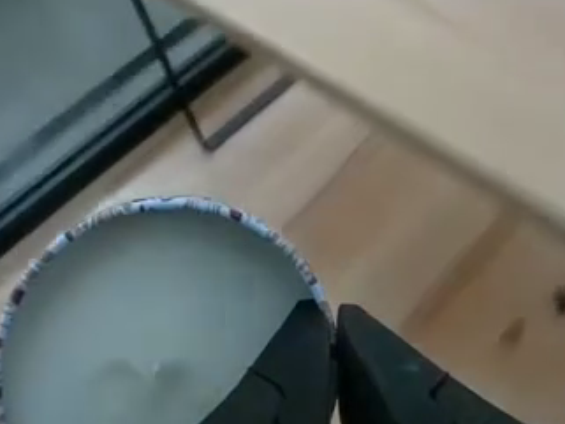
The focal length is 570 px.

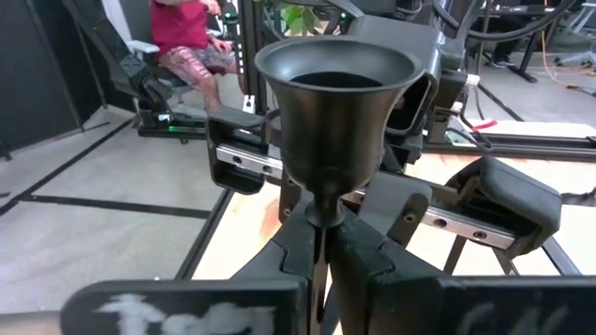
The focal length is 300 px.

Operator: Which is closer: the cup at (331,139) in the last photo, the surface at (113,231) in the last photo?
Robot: The cup at (331,139) in the last photo.
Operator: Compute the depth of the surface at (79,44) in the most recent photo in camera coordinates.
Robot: 240.7 cm.
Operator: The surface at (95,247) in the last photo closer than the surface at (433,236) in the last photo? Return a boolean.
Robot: False
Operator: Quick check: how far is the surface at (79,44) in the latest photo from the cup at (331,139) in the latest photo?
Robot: 307.5 cm.
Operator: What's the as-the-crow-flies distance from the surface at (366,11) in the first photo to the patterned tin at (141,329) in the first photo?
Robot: 16.9 cm.
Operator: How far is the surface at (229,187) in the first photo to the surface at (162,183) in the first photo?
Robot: 4.9 cm.
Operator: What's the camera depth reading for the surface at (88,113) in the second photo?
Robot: 255.7 cm.
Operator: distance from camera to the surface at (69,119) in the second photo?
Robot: 237.2 cm.
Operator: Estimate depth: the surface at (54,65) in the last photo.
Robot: 218.5 cm.
